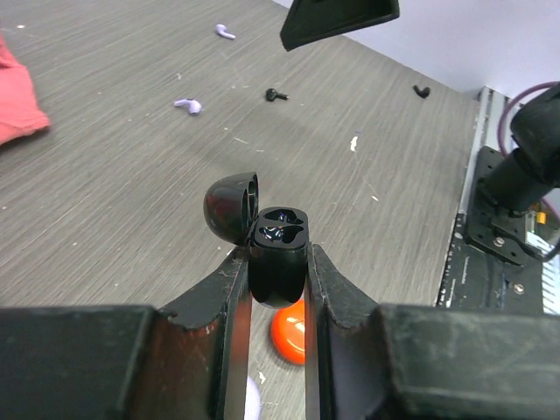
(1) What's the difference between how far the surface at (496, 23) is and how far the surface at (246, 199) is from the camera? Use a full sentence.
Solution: The front-to-back separation from the surface at (246, 199) back to the surface at (496, 23) is 44.0 centimetres.
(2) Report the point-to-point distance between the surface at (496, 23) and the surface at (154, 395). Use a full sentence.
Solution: The segment joining the surface at (496, 23) and the surface at (154, 395) has a length of 73.0 centimetres.
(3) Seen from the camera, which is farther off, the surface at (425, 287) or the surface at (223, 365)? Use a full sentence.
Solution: Of the surface at (425, 287) and the surface at (223, 365), the one with the larger depth is the surface at (425, 287).
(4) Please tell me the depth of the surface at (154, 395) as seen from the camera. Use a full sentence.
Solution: The surface at (154, 395) appears at a camera distance of 4.3 centimetres.
